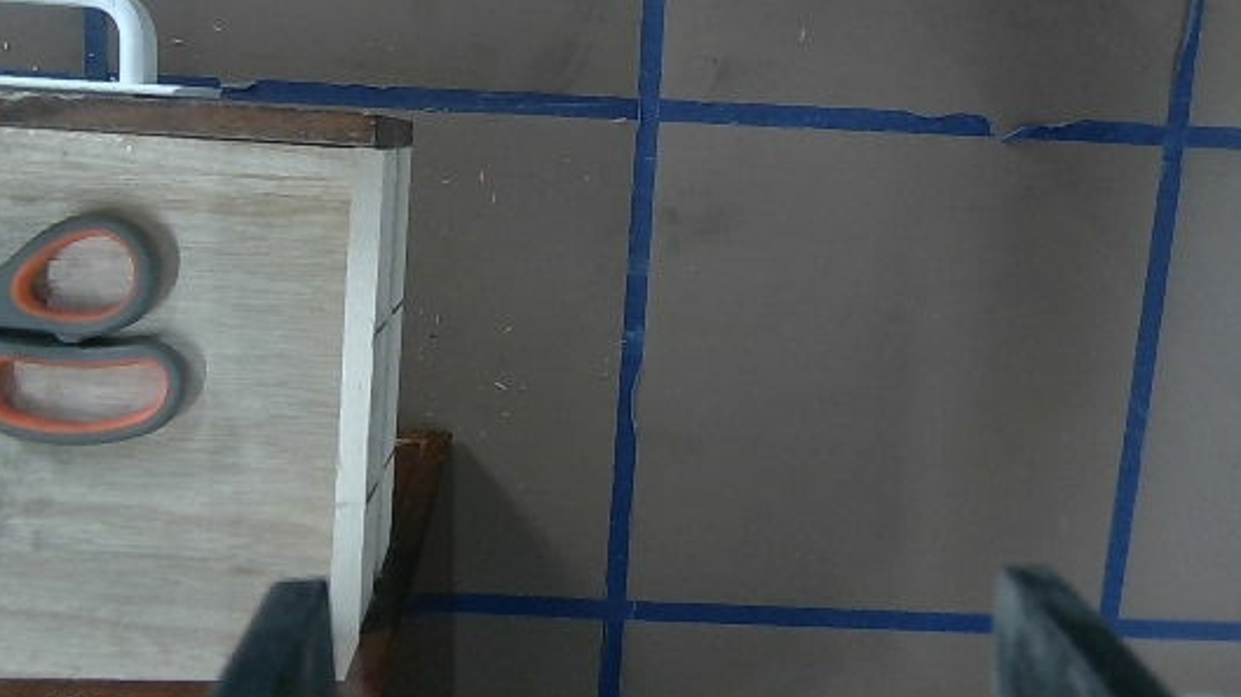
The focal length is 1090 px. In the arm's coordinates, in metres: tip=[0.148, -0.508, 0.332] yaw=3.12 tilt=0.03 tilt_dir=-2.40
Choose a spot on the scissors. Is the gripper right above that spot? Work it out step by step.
Scissors: at (3, 332)
Where the gripper would land: (594, 270)
Offset right in the picture: about -0.203 m
Offset up in the picture: about 0.001 m
Picture right, in the arm's axes = (cos(yaw), sin(yaw)) = (cos(3.12), sin(3.12)) = (-1.000, 0.022)
Picture up, in the arm's axes = (-sin(yaw), cos(yaw)) = (-0.022, -1.000)
Move = offset right * picture right + offset up * picture up = -0.203 * (-1.000, 0.022) + 0.001 * (-0.022, -1.000) = (0.203, -0.005) m
Target = tip + move = (0.148, -0.508) + (0.203, -0.005) = (0.351, -0.513) m
Distance to move = sqrt(0.203^2 + (-0.005)^2) = 0.203 m
Lined up (within 0.02 m)? 0.203 >= 0.02, so no
